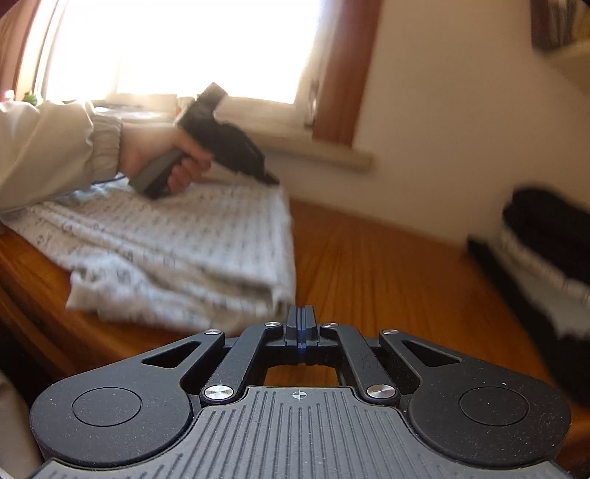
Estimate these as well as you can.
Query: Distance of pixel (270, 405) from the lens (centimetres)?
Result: 5.3 centimetres
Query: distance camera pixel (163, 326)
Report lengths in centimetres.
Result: 14.2 centimetres
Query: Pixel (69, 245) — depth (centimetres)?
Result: 17.2 centimetres
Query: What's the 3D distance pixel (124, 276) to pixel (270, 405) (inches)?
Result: 5.3 inches
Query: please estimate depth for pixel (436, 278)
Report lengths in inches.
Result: 11.7 inches
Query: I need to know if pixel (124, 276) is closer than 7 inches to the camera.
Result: yes
